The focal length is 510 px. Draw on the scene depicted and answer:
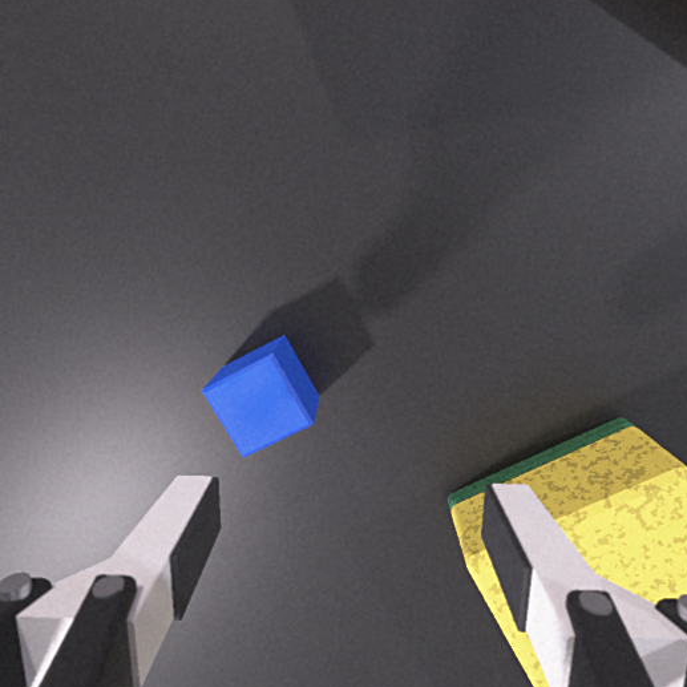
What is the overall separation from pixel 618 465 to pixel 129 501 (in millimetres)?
161

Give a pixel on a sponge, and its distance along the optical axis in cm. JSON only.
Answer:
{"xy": [606, 517], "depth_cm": 13.7}

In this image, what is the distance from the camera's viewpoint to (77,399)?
0.172 m

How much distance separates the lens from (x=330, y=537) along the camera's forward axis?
0.182 meters

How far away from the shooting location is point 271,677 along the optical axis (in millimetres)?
199

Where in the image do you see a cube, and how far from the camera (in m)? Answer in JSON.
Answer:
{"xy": [263, 396], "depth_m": 0.144}

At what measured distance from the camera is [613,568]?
0.140 metres

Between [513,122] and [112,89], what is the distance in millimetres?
118

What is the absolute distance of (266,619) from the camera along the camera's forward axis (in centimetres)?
19.2

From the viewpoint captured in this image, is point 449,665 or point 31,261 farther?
point 449,665

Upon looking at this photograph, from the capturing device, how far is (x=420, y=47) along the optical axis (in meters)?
0.141

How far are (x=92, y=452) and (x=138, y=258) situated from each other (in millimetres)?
71

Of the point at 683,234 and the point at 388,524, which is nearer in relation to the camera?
the point at 683,234

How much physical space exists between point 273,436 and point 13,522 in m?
0.114

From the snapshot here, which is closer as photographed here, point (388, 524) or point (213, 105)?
point (213, 105)

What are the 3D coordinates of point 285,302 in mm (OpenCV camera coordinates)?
(-19, -13, 161)

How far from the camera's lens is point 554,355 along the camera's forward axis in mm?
162

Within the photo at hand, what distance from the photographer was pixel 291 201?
0.153m

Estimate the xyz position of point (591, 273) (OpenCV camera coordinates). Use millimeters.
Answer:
(76, -22, 155)
